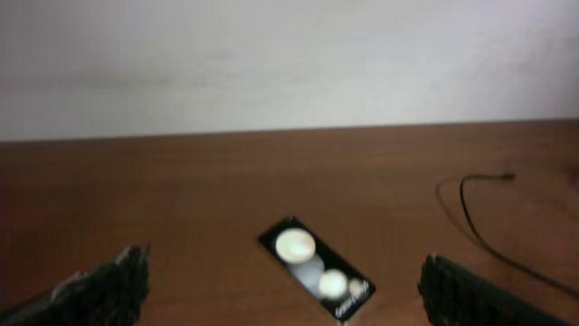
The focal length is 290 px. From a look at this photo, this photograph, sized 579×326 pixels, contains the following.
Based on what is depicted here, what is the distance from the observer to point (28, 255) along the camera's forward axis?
0.407 metres

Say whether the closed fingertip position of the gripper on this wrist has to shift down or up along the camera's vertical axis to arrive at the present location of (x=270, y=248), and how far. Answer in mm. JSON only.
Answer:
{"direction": "down", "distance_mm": 88}

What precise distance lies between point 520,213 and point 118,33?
30.07 inches

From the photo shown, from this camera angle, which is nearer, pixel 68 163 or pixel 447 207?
pixel 447 207

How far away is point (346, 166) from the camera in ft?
1.890

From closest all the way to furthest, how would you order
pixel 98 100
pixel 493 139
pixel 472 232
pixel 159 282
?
pixel 159 282, pixel 472 232, pixel 98 100, pixel 493 139

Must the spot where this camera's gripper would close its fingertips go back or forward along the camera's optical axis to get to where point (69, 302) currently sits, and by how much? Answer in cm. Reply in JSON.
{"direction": "back", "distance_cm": 3.3}

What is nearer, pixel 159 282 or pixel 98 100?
pixel 159 282

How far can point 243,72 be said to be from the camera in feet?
1.937

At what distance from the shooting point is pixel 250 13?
1.726 ft

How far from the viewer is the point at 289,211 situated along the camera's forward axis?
0.481 meters

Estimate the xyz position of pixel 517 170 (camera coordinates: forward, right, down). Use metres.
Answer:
(0.575, 0.449, 0.014)

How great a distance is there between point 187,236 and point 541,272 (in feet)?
1.650

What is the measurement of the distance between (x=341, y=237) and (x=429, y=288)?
1.159 ft

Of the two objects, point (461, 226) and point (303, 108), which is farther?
point (303, 108)

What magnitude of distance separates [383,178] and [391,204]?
0.065m

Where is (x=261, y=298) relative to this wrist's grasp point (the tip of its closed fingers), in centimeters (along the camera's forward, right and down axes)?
(27.1, -3.4, 13.4)

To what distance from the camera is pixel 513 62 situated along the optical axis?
0.633m

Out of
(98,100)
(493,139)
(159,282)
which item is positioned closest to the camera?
(159,282)

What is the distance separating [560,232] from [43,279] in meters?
0.752

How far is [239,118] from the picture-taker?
650mm

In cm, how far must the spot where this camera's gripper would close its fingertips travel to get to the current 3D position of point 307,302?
30.1

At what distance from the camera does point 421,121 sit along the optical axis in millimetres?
703

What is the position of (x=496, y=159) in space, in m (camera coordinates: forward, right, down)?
(0.601, 0.425, -0.008)

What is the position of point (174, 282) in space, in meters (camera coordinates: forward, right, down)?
(0.379, -0.151, 0.155)

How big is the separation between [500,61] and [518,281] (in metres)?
0.474

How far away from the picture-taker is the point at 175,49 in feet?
1.802
